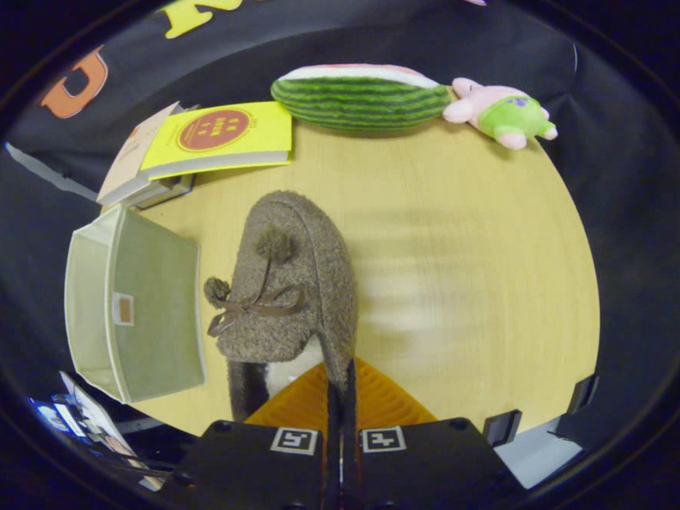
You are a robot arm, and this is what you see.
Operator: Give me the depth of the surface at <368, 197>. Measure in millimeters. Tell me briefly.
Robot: The range from the camera to the surface at <368, 197> is 336 millimeters.
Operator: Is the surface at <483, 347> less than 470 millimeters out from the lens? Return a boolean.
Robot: true
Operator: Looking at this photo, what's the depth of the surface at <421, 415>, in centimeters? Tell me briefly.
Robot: The surface at <421, 415> lies at roughly 7.6 centimeters from the camera.
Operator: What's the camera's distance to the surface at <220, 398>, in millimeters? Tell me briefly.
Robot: In this image, the depth of the surface at <220, 398> is roughly 279 millimeters.
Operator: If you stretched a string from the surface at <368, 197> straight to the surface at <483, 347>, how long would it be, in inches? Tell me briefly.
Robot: The distance from the surface at <368, 197> to the surface at <483, 347> is 10.8 inches.
